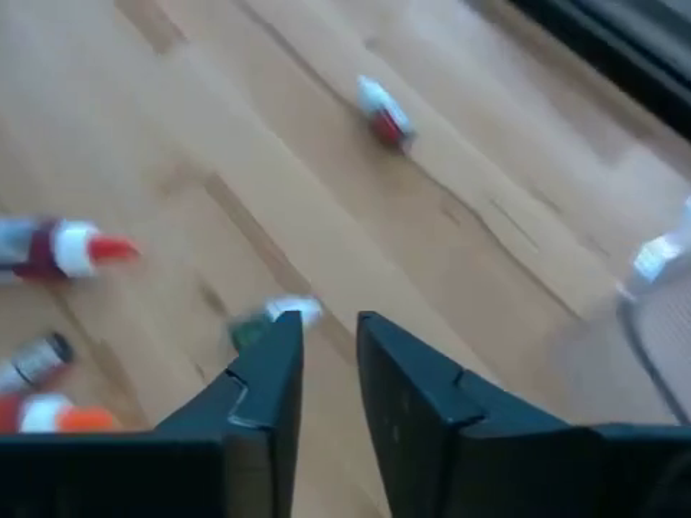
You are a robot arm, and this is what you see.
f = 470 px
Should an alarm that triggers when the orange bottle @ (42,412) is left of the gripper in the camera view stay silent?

No.

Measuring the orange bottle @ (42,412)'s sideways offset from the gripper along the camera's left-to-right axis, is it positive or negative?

Negative.

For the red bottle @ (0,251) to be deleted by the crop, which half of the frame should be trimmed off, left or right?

Left.

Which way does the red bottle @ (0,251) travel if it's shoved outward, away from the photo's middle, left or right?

Left.

